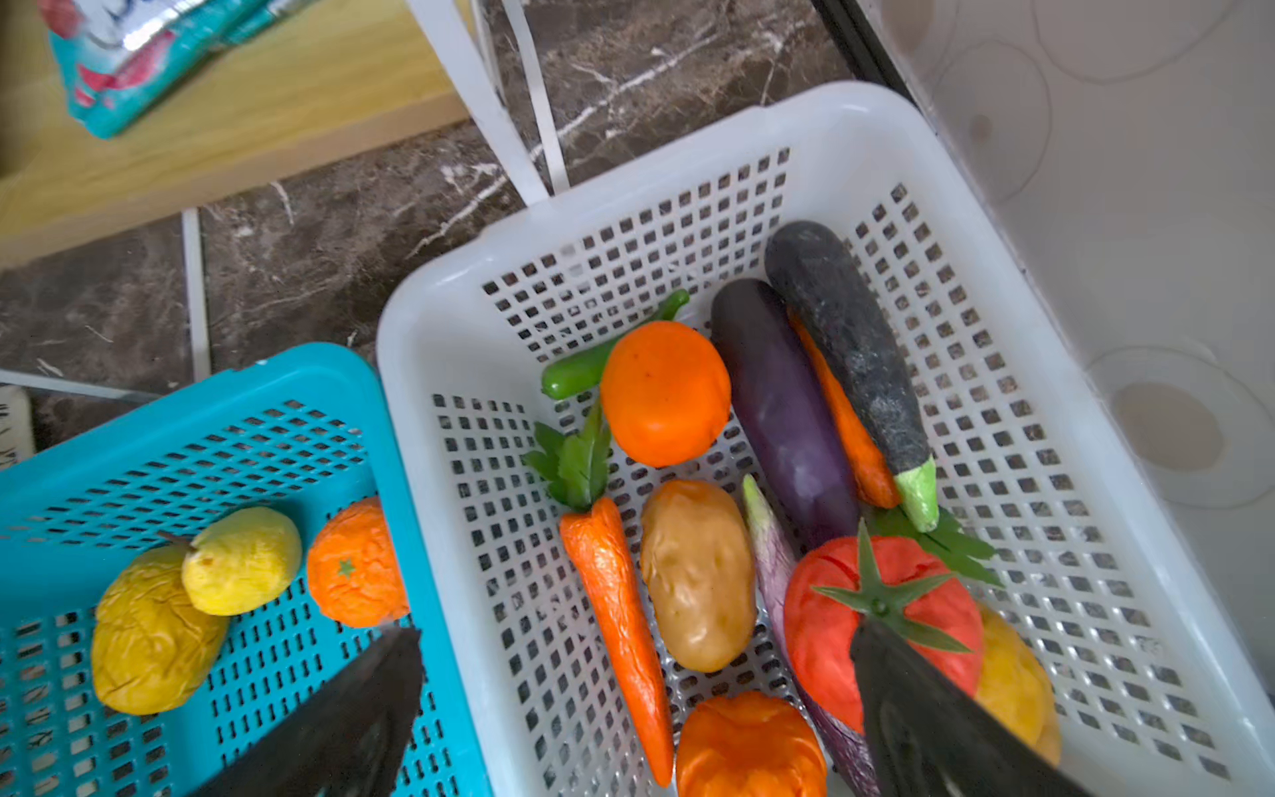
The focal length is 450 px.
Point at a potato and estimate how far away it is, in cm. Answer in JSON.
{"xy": [696, 573], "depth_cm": 21.5}
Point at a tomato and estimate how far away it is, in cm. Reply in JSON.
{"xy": [884, 606], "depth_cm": 17.7}
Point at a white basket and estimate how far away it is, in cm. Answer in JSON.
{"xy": [483, 289], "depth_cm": 21.8}
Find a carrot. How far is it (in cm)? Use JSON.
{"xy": [603, 573], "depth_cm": 23.9}
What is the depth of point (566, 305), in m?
0.247
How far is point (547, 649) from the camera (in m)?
0.210
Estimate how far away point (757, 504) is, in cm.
24.9
